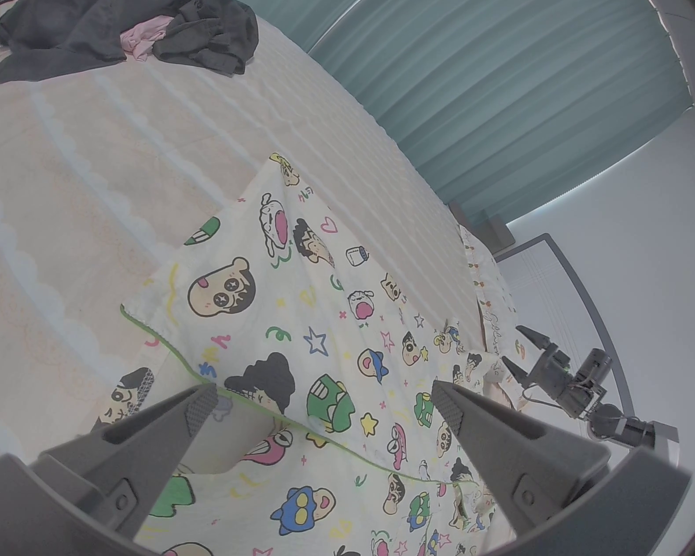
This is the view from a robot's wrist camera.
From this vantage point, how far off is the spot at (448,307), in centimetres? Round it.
Estimated at 50 cm.

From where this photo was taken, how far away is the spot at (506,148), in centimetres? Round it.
It's roughly 113 cm from the lens.

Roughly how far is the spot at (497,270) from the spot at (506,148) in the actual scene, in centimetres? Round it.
Somewhere around 85 cm.

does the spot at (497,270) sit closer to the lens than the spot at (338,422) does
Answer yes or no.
no

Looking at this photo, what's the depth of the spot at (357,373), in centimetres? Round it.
The spot at (357,373) sits about 21 cm away.

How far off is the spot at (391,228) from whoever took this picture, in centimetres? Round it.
I'd estimate 43 cm.

